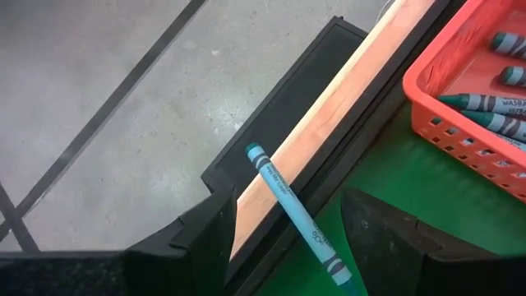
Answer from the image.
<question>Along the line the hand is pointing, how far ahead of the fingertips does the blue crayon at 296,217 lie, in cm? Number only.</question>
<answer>1.5</answer>
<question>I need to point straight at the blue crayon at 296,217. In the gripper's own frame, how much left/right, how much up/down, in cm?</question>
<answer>right by 0.5; down by 2.0</answer>
